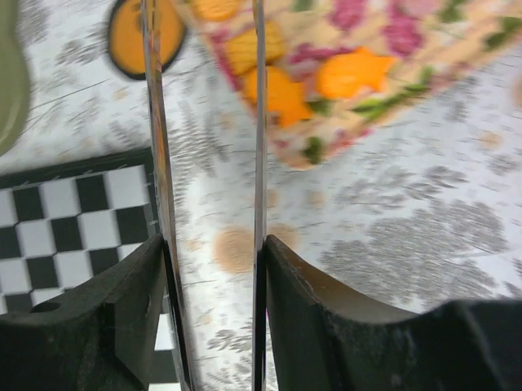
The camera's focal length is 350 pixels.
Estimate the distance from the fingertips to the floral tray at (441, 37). About 26.7 centimeters.
